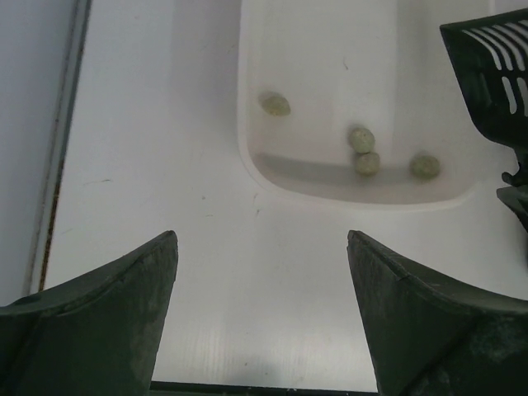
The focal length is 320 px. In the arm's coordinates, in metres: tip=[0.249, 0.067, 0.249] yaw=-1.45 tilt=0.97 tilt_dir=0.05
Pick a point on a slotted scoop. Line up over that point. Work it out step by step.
Slotted scoop: pixel (487, 47)
Where the gripper would land: (244, 231)
Error right in the image ≈ 0.163 m
Error up in the image ≈ 0.129 m
Image right, in the arm's axes = (cos(yaw), sin(yaw)) = (cos(-1.45), sin(-1.45)) = (0.121, -0.993)
Image up, in the arm's axes = (-sin(yaw), cos(yaw)) = (0.993, 0.121)
Move = error right · image right + error up · image up = 0.163 · (0.121, -0.993) + 0.129 · (0.993, 0.121) = (0.148, -0.146) m
Goal = tip + move = (0.249, 0.067) + (0.148, -0.146) = (0.397, -0.079) m
Distance to move = √(0.148² + (-0.146)²) = 0.208 m
Lined up before moving (within 0.02 m)? 0.208 ≥ 0.02, so no
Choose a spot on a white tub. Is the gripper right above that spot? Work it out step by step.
White tub: pixel (351, 62)
Where the gripper would land: (244, 231)
Error right in the image ≈ 0.137 m
Error up in the image ≈ 0.215 m
Image right, in the arm's axes = (cos(yaw), sin(yaw)) = (cos(-1.45), sin(-1.45)) = (0.121, -0.993)
Image up, in the arm's axes = (-sin(yaw), cos(yaw)) = (0.993, 0.121)
Move = error right · image right + error up · image up = 0.137 · (0.121, -0.993) + 0.215 · (0.993, 0.121) = (0.230, -0.110) m
Goal = tip + move = (0.249, 0.067) + (0.230, -0.110) = (0.479, -0.043) m
Distance to move = √(0.230² + (-0.110)²) = 0.255 m
Lined up (within 0.02 m)? 0.255 ≥ 0.02, so no
